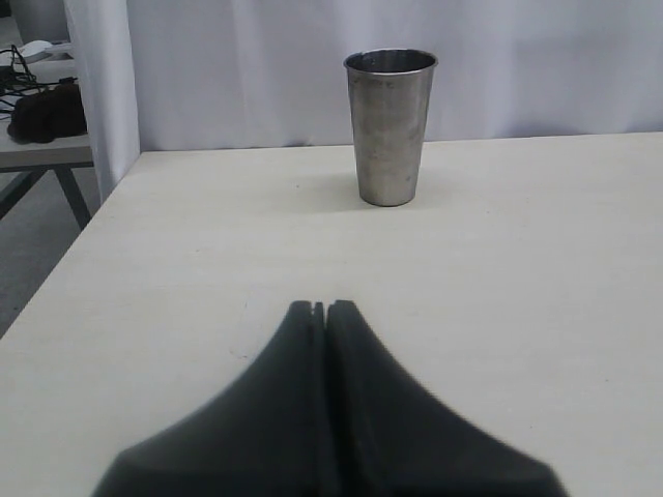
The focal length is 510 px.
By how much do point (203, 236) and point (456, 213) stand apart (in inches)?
9.99

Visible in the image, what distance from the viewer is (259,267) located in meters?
0.454

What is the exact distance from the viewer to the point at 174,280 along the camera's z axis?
1.458 feet

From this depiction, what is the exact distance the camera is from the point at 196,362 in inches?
14.21

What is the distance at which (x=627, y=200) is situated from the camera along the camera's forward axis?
0.519 m

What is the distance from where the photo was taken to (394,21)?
59.9 cm

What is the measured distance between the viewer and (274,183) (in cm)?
59.3

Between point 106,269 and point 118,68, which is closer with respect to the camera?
point 106,269

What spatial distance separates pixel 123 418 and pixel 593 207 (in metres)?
0.456

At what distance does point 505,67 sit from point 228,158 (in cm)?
36.3

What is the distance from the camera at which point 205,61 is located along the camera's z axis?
622mm

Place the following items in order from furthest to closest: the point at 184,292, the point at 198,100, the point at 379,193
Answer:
the point at 198,100 > the point at 379,193 > the point at 184,292

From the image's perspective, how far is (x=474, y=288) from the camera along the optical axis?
0.413 meters

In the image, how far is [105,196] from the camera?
66.0 centimetres

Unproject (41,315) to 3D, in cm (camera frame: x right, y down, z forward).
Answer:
(-23.2, 7.2, 41.5)

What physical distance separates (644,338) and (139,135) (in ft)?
1.969

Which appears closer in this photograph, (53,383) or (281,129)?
(53,383)

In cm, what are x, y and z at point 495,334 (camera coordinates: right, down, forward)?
(11.9, 7.9, 36.9)

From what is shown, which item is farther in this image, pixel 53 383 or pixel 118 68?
pixel 118 68

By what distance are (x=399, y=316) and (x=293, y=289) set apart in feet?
0.301

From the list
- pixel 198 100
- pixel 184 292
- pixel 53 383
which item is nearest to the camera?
pixel 53 383

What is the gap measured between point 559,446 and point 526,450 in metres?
0.019

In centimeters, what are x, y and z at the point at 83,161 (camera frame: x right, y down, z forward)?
(-35.7, -9.4, 74.6)
